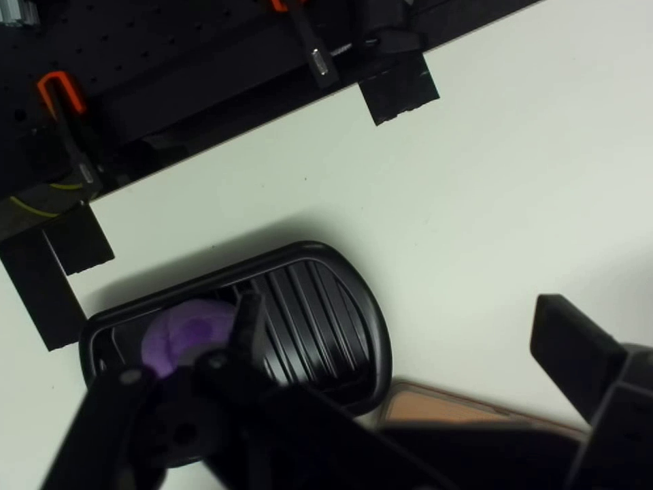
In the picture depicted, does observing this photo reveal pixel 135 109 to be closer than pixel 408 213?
No

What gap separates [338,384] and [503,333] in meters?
0.143

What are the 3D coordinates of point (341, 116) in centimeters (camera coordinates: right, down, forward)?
(1.1, -9.9, 38.3)

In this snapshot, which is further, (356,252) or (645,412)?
(356,252)

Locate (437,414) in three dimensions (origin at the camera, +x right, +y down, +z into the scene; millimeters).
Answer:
(91, 141, 421)

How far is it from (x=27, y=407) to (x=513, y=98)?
50.5 cm

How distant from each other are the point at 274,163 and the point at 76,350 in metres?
0.252

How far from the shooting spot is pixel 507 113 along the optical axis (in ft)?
1.234

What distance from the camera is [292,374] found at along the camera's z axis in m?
0.432

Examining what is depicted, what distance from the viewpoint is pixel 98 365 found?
41.7 cm

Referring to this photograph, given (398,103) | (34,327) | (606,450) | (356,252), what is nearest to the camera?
(606,450)

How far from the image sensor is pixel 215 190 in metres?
0.401

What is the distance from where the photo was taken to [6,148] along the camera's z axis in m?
0.444

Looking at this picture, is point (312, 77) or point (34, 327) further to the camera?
point (34, 327)

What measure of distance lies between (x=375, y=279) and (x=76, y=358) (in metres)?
0.281

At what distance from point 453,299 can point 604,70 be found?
19.8 cm

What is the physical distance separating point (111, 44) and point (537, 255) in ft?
1.276

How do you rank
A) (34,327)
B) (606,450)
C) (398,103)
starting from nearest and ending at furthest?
(606,450) → (398,103) → (34,327)

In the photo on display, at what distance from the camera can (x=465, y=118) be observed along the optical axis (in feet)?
1.241

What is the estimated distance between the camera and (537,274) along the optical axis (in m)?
0.406

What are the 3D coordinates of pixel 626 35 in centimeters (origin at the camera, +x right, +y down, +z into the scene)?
(20.7, -14.6, 35.9)

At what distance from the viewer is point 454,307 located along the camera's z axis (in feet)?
1.362

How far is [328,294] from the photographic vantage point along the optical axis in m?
0.410
